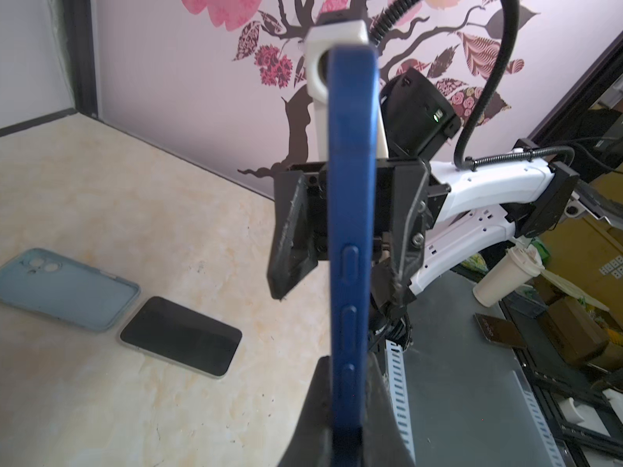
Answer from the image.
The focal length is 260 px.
Along the viewing direction, how far away is the black-screened phone?
Answer:
About 14.9 inches.
Check the length of the black-screened phone.
Answer:
I'd put the black-screened phone at 5.8 inches.
Work out how far the empty light blue case is from the camera's viewpoint.
Answer:
Maybe 14.1 inches.
